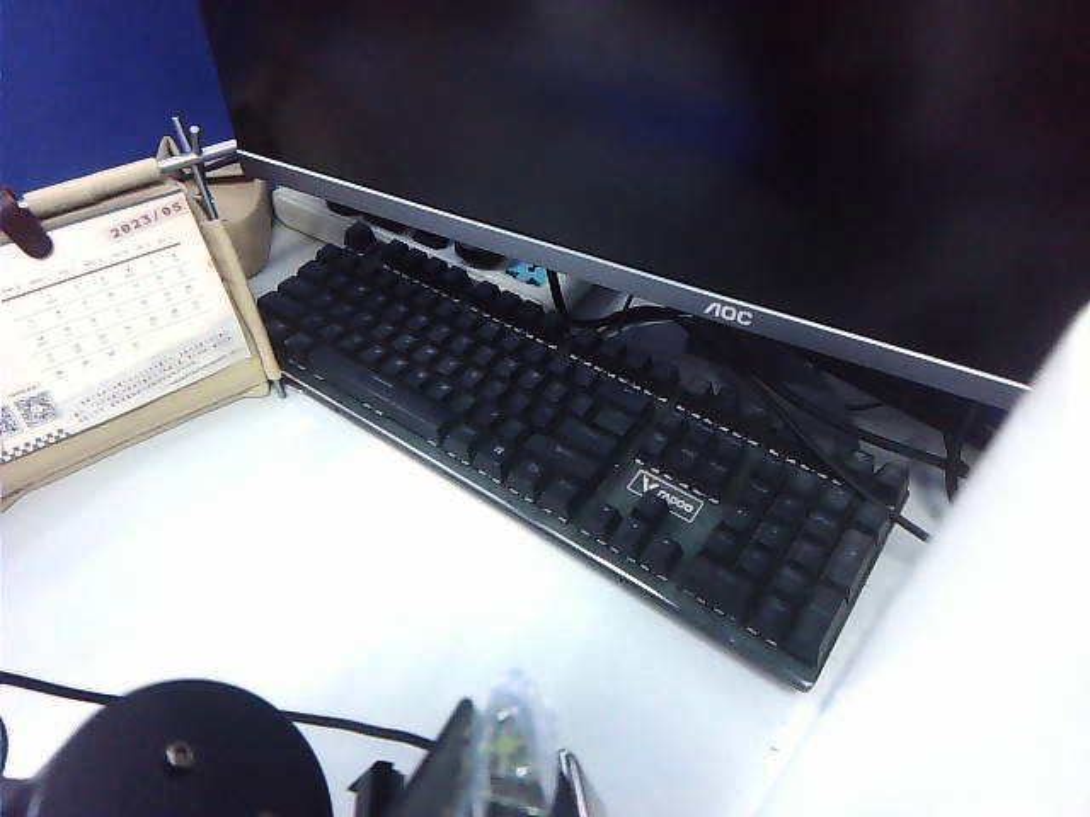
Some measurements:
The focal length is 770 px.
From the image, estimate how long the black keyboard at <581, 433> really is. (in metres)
0.426m
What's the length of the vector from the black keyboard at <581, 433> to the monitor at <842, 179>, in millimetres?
203mm
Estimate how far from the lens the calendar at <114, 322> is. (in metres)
0.460m
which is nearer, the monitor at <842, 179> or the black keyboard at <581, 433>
the monitor
